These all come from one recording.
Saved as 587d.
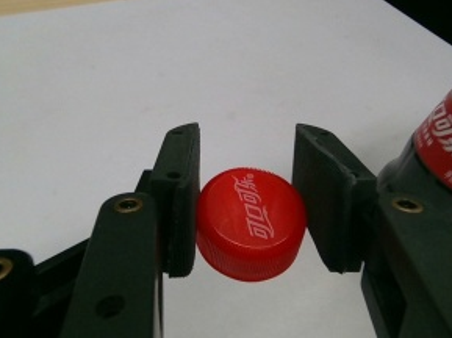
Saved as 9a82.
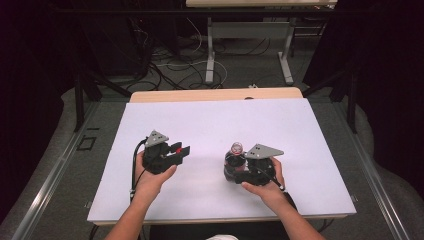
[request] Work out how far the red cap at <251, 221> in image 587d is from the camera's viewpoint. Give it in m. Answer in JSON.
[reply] {"value_m": 0.084}
